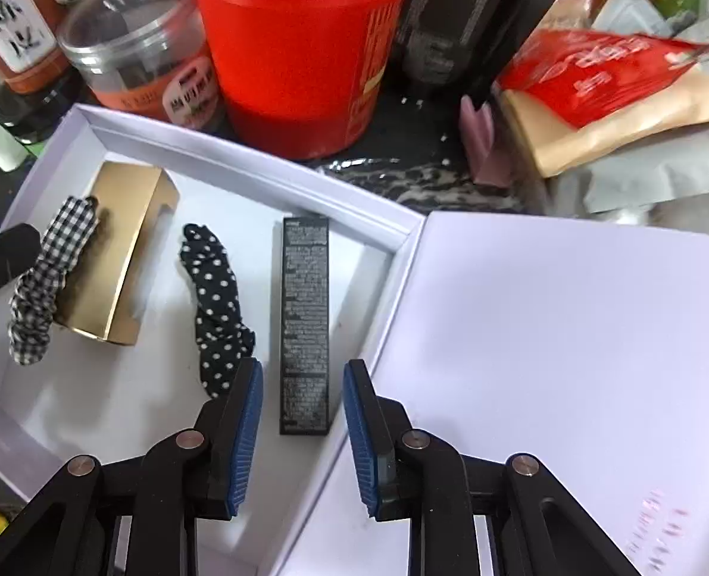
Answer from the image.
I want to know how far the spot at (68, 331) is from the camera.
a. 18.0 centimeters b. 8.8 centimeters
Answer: a
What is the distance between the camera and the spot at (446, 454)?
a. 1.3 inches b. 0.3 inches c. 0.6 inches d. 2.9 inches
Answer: d
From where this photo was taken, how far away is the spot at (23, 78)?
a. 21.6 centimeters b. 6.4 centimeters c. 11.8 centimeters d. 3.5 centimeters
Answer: c
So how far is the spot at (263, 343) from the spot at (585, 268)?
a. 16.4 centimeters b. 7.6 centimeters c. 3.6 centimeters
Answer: a
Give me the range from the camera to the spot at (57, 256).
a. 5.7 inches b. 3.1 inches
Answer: a
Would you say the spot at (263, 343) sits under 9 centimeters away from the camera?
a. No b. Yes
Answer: a
